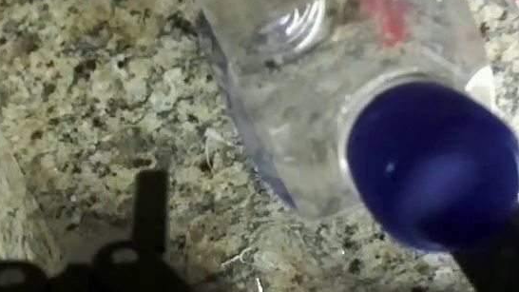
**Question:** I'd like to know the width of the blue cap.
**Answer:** approx. 0.034 m

